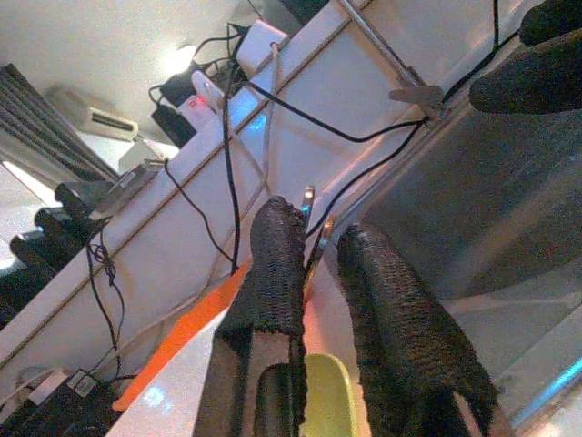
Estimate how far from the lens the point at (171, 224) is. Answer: 57.7 cm
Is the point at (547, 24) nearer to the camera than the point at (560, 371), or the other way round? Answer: The point at (560, 371)
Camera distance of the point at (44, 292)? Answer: 58.1 cm
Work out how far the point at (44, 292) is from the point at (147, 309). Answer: 16.3 cm
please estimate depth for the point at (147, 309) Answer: 59.9 cm
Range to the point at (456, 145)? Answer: 49.5 cm
